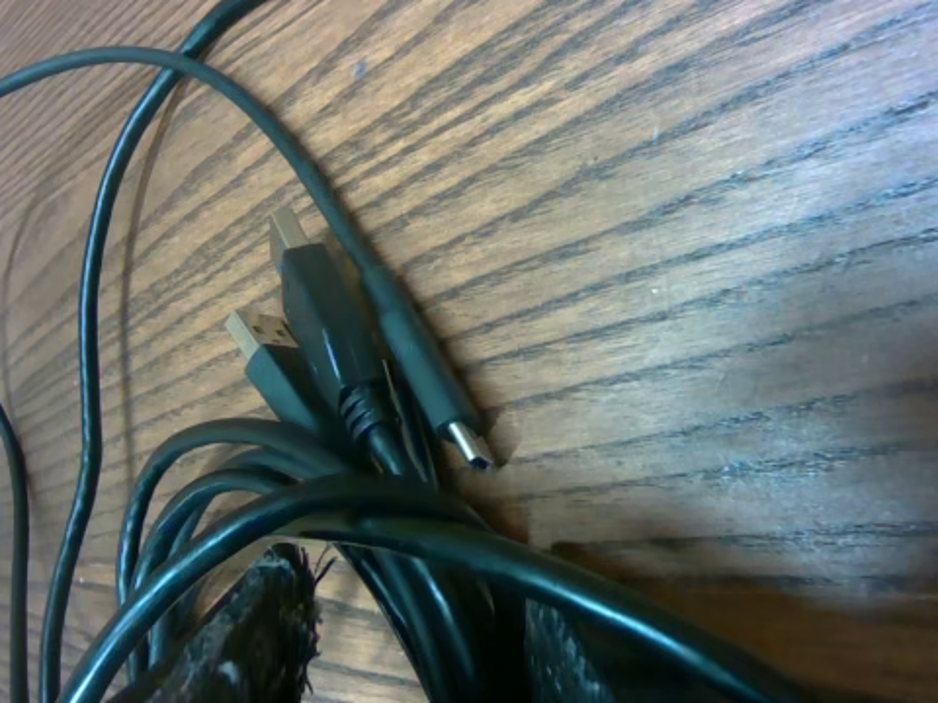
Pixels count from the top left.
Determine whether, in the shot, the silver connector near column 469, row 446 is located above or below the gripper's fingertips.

above

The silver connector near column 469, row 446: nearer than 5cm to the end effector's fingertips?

yep

